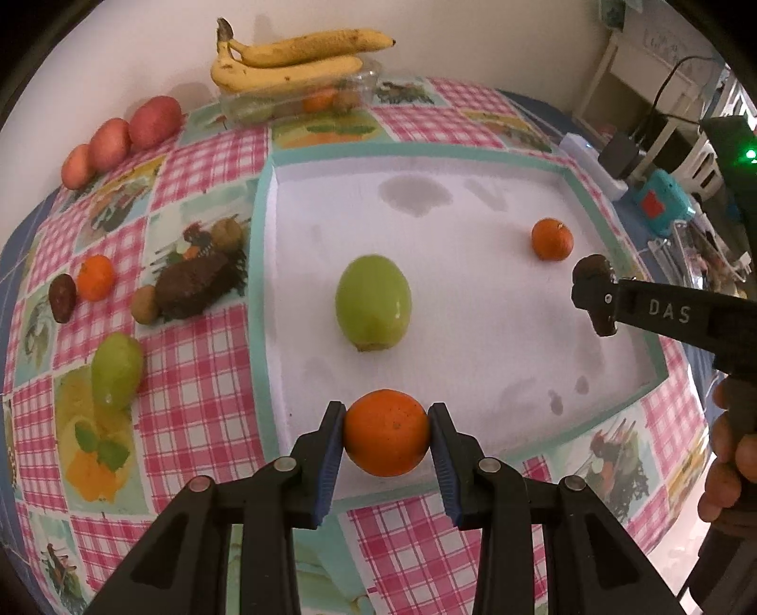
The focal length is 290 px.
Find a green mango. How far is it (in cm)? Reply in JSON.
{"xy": [372, 303], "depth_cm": 13.4}
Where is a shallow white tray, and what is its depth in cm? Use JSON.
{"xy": [473, 199], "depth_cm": 21.6}
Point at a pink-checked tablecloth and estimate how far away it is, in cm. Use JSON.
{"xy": [198, 379], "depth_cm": 14.7}
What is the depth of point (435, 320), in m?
0.173
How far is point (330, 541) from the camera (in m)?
0.124
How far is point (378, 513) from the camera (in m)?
0.133
